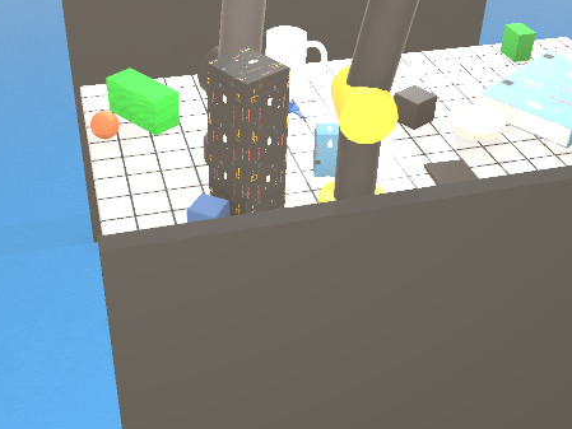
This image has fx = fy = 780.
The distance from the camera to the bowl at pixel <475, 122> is 1.2 meters.
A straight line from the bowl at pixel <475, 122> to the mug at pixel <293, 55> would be 0.3 meters long.
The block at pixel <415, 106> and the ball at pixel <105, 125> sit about 0.5 meters from each other.
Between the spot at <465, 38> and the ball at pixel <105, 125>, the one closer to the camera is the ball at pixel <105, 125>.
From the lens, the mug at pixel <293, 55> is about 1.3 meters away.
